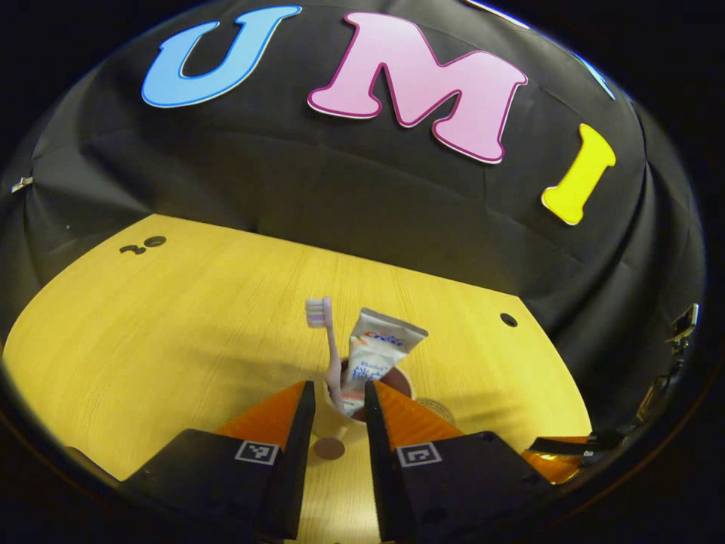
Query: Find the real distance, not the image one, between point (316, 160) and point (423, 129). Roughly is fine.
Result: approx 20 centimeters
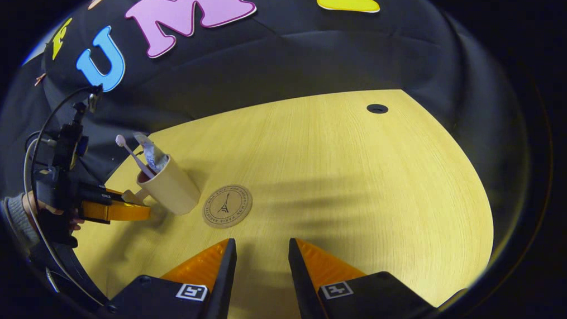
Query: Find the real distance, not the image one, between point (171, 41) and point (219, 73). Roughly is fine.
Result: approx 20 centimeters
